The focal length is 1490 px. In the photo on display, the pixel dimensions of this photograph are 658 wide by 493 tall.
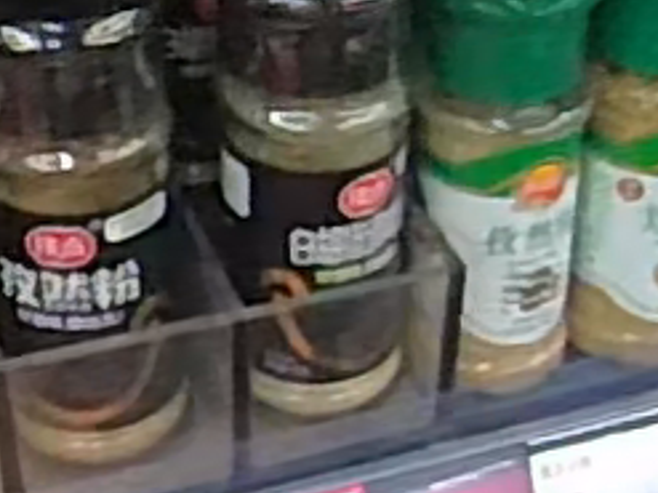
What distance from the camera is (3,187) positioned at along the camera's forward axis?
280mm

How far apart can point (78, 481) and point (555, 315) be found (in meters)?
0.114

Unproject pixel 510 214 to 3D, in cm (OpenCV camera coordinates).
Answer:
(3.9, -0.7, 31.7)

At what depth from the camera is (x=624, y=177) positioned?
0.326 metres

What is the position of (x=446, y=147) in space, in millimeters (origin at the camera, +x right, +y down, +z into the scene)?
(25, -21, 316)

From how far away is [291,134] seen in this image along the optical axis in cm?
29.5

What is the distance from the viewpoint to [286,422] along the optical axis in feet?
1.075

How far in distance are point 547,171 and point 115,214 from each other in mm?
93

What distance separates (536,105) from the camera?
0.311 m

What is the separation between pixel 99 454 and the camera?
1.040 ft

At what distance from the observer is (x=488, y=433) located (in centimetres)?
33.8

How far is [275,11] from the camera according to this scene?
0.910 ft

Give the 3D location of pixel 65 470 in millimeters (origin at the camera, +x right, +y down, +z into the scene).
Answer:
(-55, 47, 315)

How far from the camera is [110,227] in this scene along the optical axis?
11.20 inches
